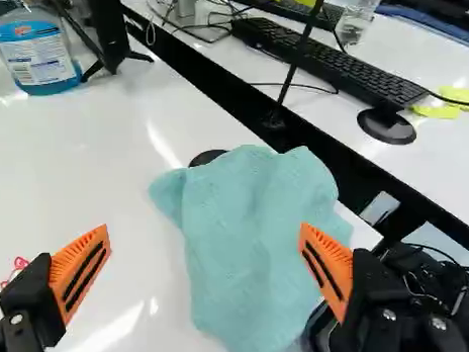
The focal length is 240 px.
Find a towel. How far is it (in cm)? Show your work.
Pixel: (239, 207)
Edge pixels: (230, 151), (293, 340)
Apparent size = √((293 - 230)² + (340 - 151)²) = 199 px
True size ≈ 20.8 cm
Depth = focal length · true size / apparent size = 240 · 20.8 / 199 = 25.1 cm
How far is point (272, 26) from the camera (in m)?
0.59
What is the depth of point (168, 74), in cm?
49.8
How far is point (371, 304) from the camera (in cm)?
10.6
